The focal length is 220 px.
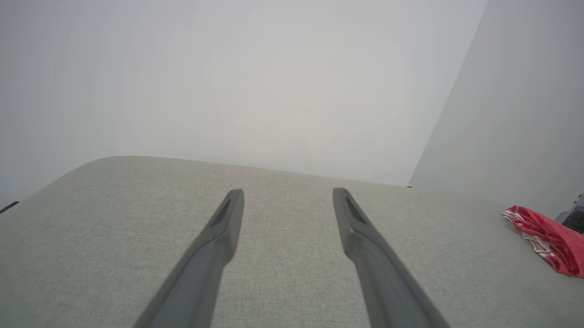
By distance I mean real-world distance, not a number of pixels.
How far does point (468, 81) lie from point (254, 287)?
86.2cm

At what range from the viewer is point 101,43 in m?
0.57

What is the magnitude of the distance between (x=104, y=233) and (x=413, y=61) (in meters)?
0.80

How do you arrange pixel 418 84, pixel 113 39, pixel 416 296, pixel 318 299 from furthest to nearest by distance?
pixel 418 84 > pixel 113 39 > pixel 318 299 > pixel 416 296

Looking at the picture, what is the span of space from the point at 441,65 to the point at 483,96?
0.21m

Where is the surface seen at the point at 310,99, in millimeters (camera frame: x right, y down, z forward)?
(57, -176, 672)

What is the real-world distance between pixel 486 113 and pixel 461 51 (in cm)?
25.6

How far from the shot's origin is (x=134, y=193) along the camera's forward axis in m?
0.35

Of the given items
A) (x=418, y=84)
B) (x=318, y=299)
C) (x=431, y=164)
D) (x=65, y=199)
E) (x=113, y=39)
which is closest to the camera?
(x=318, y=299)

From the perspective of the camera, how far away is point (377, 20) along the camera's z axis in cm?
60.1

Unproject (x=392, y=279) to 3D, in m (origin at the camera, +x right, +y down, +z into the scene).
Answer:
(0.028, 0.034, 0.062)

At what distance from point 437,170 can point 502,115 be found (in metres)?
0.29

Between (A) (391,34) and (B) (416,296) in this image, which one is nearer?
(B) (416,296)

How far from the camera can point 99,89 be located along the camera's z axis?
0.61 meters

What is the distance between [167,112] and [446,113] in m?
0.89

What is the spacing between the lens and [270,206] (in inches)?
14.35

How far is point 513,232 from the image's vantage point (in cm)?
44.5

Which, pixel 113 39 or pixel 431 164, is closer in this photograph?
pixel 113 39

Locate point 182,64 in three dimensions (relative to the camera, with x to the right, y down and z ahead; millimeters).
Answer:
(-295, -255, 605)

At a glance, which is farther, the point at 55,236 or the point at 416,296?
the point at 55,236

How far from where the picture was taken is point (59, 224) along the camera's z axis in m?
0.27

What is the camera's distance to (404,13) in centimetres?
60.0

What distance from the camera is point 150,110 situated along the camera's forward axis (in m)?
0.65
